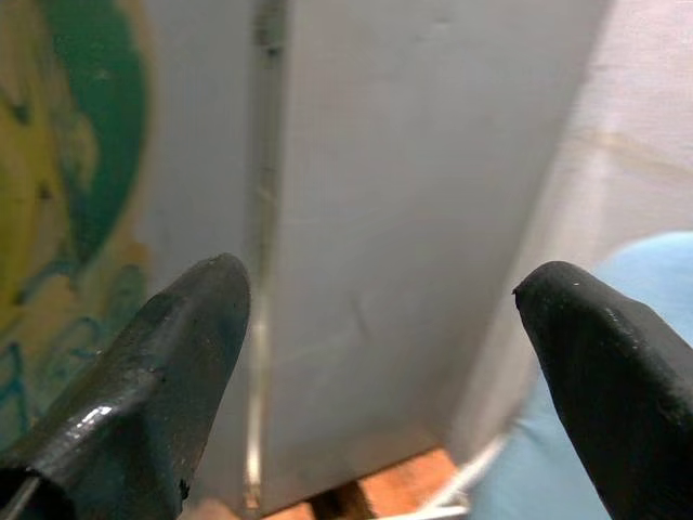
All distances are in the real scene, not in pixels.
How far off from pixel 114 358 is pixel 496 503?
1.551 ft

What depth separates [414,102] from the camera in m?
0.436

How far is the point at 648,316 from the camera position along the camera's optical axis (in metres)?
0.072

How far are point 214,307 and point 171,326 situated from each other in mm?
13

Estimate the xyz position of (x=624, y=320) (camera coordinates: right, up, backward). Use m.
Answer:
(0.045, -0.011, -0.071)

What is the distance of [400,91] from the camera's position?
421 mm

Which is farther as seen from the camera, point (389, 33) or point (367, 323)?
point (367, 323)

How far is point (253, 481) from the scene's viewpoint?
2.100ft

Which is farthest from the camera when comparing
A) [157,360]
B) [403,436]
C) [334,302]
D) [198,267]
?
[403,436]

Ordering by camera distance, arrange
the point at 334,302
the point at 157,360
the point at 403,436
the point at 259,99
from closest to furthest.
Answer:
the point at 157,360 → the point at 259,99 → the point at 334,302 → the point at 403,436

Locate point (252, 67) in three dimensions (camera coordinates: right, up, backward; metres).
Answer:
(-0.073, 0.146, -0.343)

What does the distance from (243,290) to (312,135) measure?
1.058 feet

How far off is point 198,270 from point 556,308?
0.234 ft

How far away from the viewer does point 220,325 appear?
3.29 inches

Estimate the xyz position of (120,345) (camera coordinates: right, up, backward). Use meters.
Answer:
(-0.033, -0.013, -0.064)

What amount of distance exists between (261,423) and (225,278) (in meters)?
0.534

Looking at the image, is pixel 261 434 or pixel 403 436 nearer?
pixel 261 434

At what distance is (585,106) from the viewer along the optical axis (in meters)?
0.556

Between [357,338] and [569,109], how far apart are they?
406mm

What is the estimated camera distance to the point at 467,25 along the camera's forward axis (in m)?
0.421

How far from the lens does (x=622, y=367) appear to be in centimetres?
6.8

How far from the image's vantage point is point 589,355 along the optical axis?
0.249ft

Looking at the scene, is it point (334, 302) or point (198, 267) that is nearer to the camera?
point (198, 267)
